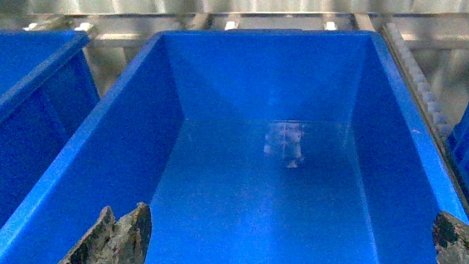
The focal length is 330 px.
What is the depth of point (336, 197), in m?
0.488
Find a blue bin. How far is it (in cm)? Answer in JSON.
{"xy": [278, 153], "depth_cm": 57.2}
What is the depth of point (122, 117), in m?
0.416
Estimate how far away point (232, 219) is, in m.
0.463
